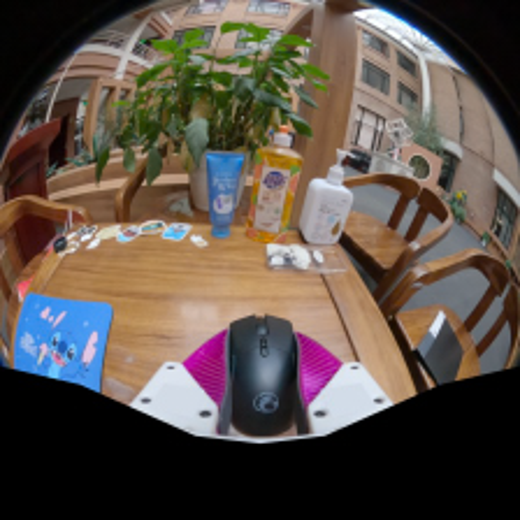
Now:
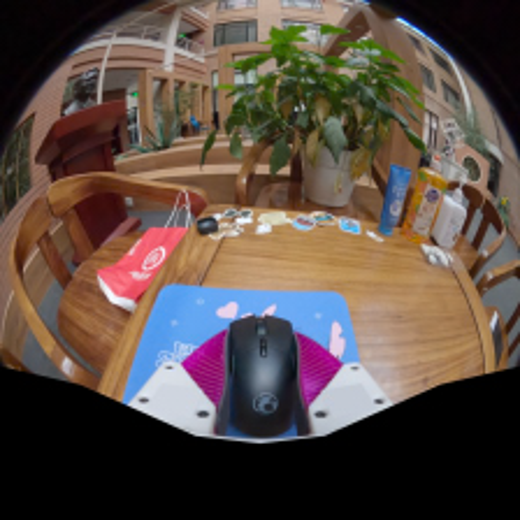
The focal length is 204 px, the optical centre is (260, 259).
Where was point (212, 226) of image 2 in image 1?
[61, 245]
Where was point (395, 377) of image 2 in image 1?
hidden
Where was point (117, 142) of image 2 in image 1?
[61, 155]
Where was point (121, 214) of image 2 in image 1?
[51, 231]
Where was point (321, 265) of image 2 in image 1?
[113, 277]
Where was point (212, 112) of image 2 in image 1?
hidden
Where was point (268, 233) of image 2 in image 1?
[96, 247]
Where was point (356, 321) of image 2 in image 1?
[114, 335]
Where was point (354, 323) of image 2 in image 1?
[111, 336]
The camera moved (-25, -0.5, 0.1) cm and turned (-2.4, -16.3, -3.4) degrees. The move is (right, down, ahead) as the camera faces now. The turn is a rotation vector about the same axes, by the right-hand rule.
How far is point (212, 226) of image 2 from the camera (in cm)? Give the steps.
In image 1: (61, 245)
Lens distortion: too large to triangulate
Depth ~ 37.7 cm
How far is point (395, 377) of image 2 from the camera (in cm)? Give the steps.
In image 1: hidden, so can't triangulate
Depth ~ 16.6 cm
